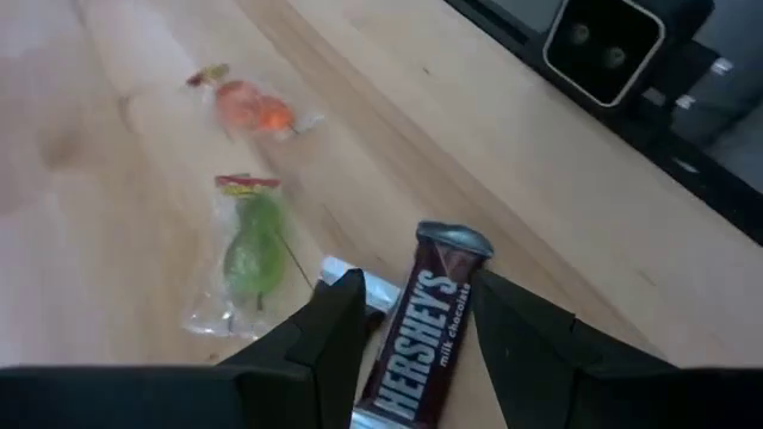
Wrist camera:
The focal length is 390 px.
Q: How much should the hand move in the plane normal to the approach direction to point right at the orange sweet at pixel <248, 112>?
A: left by 7.9 cm, then up by 3.9 cm
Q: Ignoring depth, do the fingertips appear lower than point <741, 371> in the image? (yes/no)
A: no
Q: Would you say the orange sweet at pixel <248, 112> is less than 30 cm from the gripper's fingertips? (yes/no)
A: yes
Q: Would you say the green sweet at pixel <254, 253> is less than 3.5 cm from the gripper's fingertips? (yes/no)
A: no
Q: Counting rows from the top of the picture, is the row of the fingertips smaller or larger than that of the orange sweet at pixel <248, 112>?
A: larger
